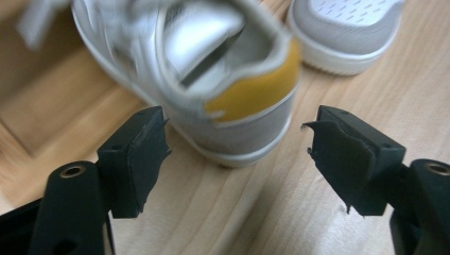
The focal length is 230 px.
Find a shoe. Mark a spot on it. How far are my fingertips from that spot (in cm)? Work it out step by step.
Where the fingertips would meet: at (235, 117), depth ~ 10.8 cm
Shoe: at (346, 29), depth ~ 13.6 cm
Forward = object depth - fingertip depth = 13.6 - 10.8 = 2.8 cm
Right of the fingertips ~ 6.7 cm
Down from the fingertips ~ -5.4 cm
Total distance = sqrt(forward**2 + right**2 + down**2) = sqrt(2.8**2 + 6.7**2 + (-5.4)**2) = 9.0 cm
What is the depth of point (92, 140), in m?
0.141
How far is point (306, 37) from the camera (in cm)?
15.0
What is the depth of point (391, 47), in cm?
16.9
